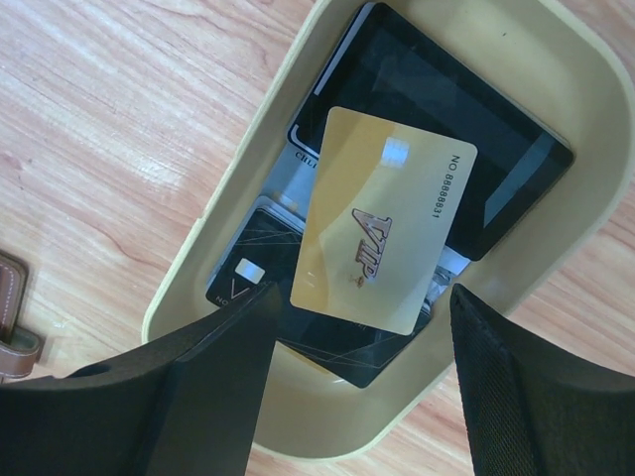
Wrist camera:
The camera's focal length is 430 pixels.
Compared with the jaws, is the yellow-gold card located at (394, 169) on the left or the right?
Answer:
Right
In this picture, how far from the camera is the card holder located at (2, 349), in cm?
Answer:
Roughly 20.8cm
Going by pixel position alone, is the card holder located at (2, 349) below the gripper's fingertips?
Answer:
Yes
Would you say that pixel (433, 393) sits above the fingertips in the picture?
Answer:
No
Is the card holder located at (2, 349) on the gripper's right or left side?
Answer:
Left
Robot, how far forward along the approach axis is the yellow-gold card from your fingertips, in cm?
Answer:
Roughly 3.7cm
